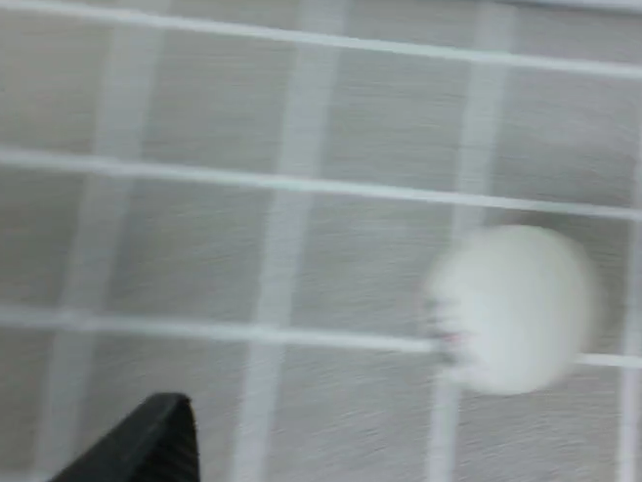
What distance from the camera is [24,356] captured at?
0.227m

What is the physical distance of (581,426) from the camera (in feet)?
0.718

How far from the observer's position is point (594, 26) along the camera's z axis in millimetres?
237

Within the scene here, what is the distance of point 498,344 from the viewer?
222 millimetres

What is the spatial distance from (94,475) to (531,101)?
171 mm

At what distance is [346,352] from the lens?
0.735ft

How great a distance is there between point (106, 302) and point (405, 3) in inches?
4.37

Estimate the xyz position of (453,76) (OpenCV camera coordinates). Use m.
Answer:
(0.036, -0.044, 0.235)

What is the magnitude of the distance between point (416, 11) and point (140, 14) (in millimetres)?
74

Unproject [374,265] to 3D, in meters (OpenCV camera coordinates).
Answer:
(0.014, 0.006, 0.228)

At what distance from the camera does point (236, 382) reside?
224 millimetres

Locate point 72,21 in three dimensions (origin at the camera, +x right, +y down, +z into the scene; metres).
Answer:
(-0.065, -0.058, 0.241)

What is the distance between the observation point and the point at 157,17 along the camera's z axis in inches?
9.46

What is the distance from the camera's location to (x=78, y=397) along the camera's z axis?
0.737 feet

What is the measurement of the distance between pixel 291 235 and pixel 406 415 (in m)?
0.054

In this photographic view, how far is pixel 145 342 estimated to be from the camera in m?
0.226

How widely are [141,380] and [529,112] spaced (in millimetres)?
121

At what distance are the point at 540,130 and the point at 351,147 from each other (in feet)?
0.167
